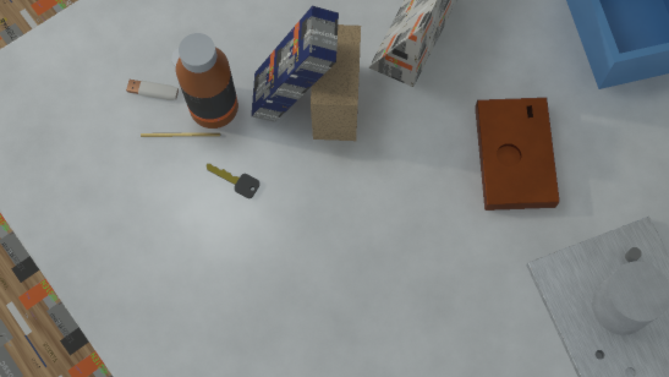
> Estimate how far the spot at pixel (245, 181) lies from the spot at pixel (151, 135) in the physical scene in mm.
99
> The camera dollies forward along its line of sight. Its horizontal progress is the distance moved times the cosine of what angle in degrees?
70
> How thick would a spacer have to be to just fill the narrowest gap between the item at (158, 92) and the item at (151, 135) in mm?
32
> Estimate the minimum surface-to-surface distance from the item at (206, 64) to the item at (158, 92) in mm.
12
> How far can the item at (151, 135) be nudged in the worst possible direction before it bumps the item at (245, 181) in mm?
27
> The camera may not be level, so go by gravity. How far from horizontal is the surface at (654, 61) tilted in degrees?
90
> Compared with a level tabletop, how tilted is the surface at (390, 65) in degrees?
90
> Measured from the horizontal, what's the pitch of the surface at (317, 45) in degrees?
25
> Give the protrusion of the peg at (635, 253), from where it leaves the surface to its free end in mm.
12
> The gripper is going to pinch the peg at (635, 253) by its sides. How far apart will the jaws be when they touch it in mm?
11
